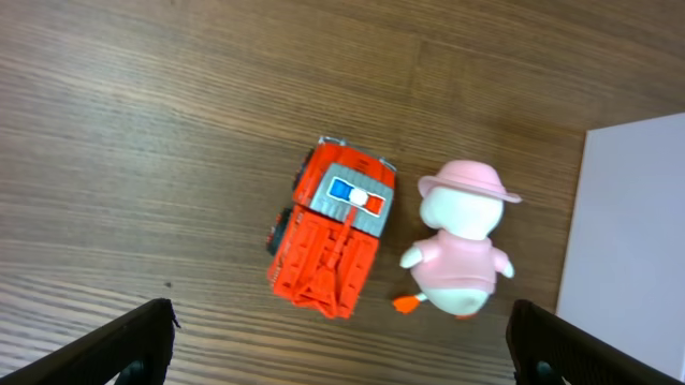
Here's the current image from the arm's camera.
The picture puts pixel (162,106) at a depth of 0.230 m.
Taking depth into account, pixel (162,106) and pixel (251,97) are 0.058 m apart.
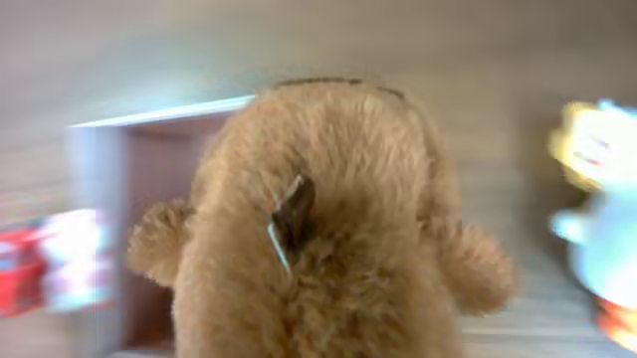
The picture puts pixel (586,66) at a depth of 0.239 m.
Taking depth into account, pixel (555,142) and pixel (532,136) are 0.016 m apart.
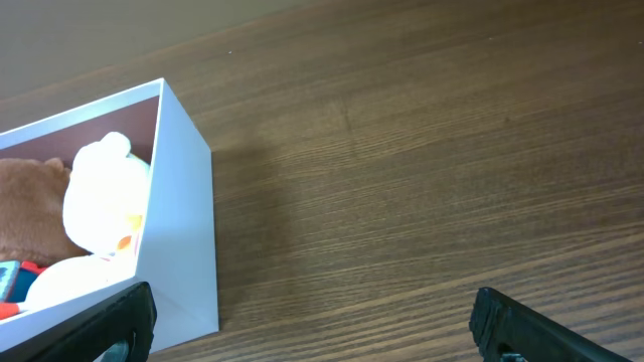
The picture puts pixel (145,231) at a depth of 0.175 m.
Taking depth into account, pixel (608,27) and pixel (129,213) are 0.488 m apart.
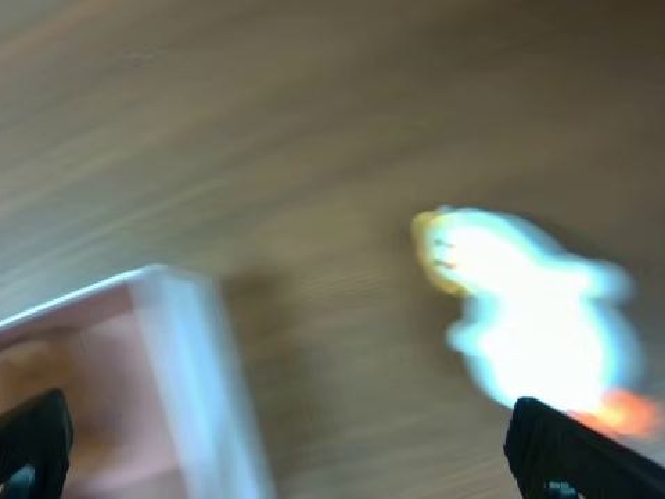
The picture puts pixel (607,185) at a depth of 0.327 m.
Taking depth into account, pixel (633,469) and pixel (277,413) are 0.287 m apart.
